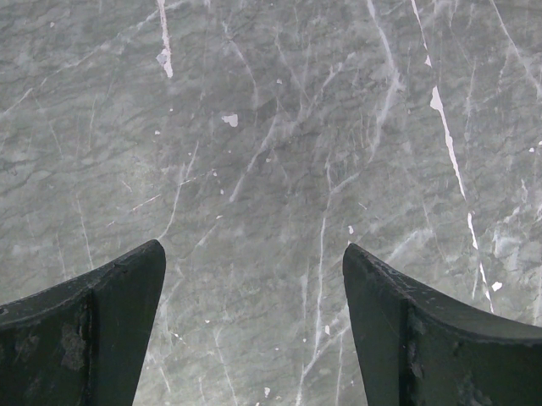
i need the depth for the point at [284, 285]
295 mm.
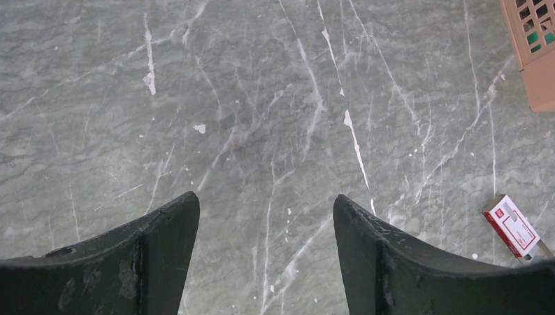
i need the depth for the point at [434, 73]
419 mm.
